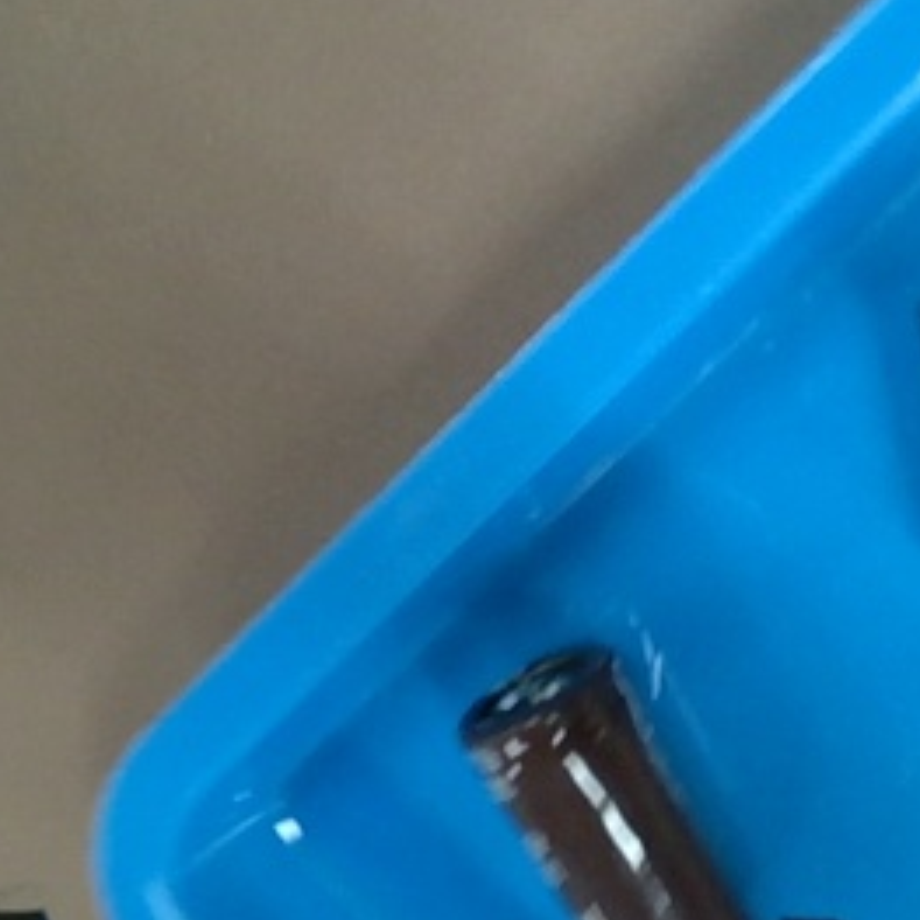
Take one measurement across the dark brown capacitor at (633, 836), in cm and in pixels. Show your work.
True span ≈ 2.3 cm
Endpoints: (554, 878), (681, 812)
Span in the image = √((681 - 554)² + (878 - 812)²) = 143 px
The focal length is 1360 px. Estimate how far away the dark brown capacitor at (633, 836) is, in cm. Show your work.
Depth = focal length · true span / span in the image = 1360 · 2.3 / 143 = 21.9 cm
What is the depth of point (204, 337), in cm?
23.8
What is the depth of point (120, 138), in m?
0.232
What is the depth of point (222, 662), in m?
0.216
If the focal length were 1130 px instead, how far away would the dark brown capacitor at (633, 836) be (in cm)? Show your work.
Depth = focal length · true span / span in the image = 1130 · 2.3 / 143 = 18.2 cm
